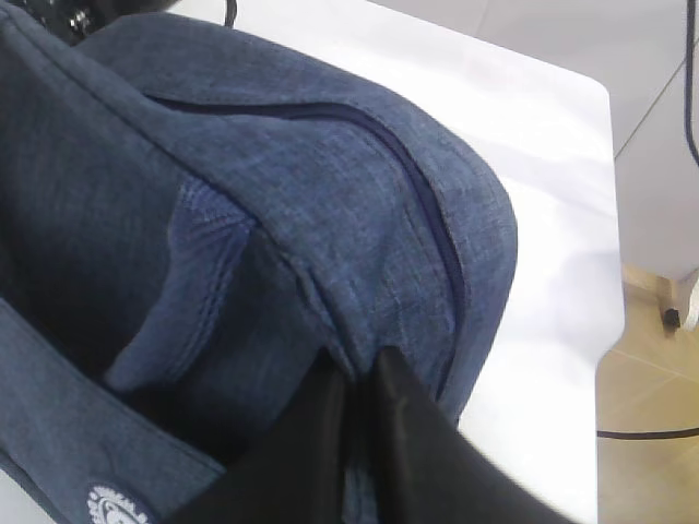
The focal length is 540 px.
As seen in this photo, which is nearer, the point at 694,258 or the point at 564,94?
the point at 564,94

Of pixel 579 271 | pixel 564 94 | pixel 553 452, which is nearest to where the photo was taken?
pixel 553 452

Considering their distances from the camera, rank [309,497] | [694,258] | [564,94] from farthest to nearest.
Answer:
[694,258]
[564,94]
[309,497]

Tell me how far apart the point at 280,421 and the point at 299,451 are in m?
0.011

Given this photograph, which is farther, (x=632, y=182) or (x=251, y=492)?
(x=632, y=182)

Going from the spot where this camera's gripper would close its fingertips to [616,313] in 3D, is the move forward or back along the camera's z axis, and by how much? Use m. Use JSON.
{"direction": "forward", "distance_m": 0.289}

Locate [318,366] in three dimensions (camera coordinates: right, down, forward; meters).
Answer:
(-0.006, 0.024, 0.106)

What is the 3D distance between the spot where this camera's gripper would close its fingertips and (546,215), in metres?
0.396

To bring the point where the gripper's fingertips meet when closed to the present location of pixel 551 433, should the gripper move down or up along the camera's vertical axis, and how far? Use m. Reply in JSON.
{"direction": "down", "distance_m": 0.084}

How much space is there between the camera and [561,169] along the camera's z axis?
52.5 centimetres

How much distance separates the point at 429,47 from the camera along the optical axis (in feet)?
2.106

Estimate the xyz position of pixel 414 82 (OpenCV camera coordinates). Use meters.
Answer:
(0.070, -0.174, 0.579)

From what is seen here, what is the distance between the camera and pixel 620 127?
2.795 ft

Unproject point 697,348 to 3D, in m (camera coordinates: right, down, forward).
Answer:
(0.670, 0.201, 1.043)

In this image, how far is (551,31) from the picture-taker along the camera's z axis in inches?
30.94

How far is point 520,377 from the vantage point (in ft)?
1.151

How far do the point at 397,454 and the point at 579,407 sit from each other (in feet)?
1.029

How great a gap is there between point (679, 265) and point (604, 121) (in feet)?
1.921

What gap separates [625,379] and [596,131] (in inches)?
22.49

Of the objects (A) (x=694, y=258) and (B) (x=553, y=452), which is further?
(A) (x=694, y=258)

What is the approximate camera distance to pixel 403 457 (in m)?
0.075

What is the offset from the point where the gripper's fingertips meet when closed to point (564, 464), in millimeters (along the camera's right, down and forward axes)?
(124, 97, 197)

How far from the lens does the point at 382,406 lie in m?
0.090

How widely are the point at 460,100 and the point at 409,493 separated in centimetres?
55.0

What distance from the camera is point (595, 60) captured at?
0.797 metres

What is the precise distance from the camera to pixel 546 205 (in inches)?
18.96

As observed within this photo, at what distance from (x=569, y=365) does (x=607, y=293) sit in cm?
8.9
